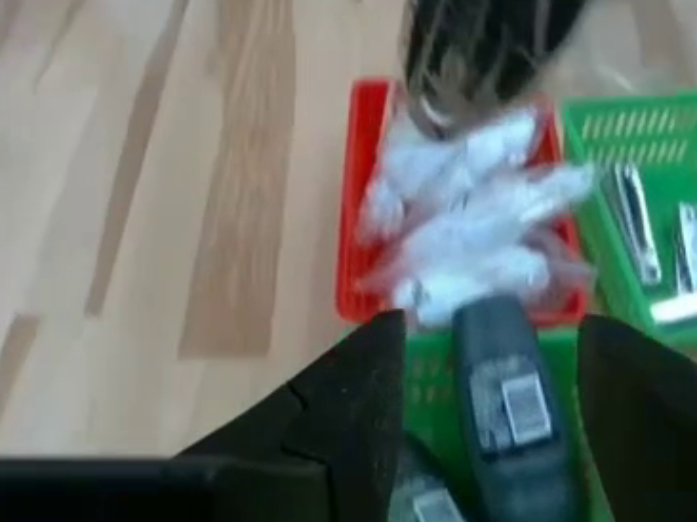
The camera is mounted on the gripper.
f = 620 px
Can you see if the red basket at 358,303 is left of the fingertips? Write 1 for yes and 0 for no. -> 1
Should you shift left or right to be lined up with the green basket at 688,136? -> right
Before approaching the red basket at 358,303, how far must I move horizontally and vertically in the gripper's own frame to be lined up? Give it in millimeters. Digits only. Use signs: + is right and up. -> -44, -74
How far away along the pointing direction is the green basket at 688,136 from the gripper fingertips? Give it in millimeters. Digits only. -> 288
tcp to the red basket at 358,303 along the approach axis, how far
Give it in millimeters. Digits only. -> 155
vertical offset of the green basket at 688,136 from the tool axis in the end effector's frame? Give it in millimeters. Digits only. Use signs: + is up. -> -25
